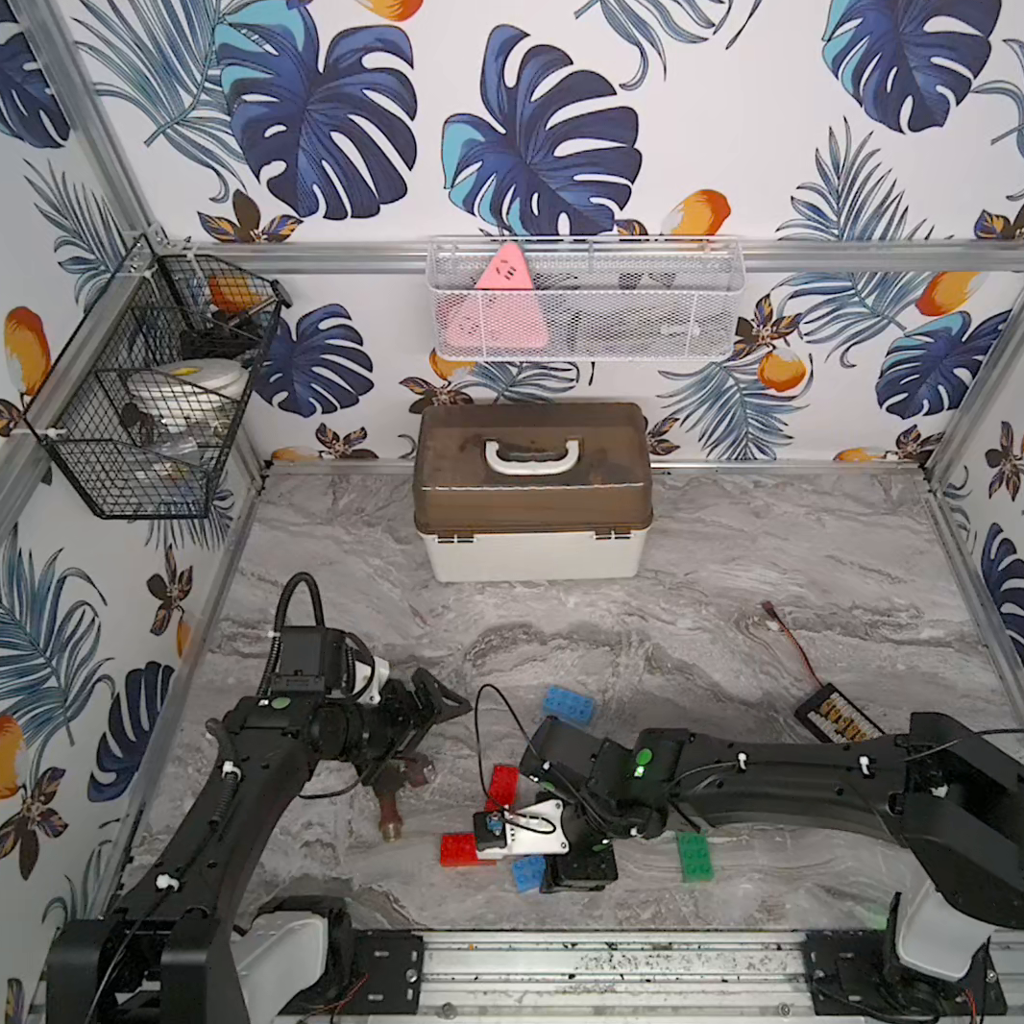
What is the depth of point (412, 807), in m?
0.879
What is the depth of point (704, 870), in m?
0.818
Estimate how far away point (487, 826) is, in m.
0.685
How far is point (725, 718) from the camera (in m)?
0.945
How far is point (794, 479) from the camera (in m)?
1.231
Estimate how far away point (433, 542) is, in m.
0.970
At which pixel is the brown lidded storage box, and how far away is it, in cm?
(572, 499), 95.8 cm
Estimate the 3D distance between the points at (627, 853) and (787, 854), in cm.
18.7
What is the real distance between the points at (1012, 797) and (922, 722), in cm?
7.7
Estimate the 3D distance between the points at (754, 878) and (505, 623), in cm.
46.0
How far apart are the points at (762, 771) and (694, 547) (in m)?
0.623
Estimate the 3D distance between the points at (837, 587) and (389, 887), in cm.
74.4
